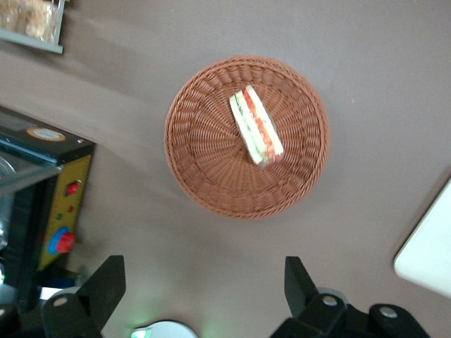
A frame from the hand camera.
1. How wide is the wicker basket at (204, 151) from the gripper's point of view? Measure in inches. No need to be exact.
approx. 11 inches
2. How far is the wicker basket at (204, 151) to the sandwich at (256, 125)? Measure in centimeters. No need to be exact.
approx. 14 centimeters
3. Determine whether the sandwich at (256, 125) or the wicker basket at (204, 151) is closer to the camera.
the sandwich
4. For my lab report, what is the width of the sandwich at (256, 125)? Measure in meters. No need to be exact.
approx. 0.05 meters
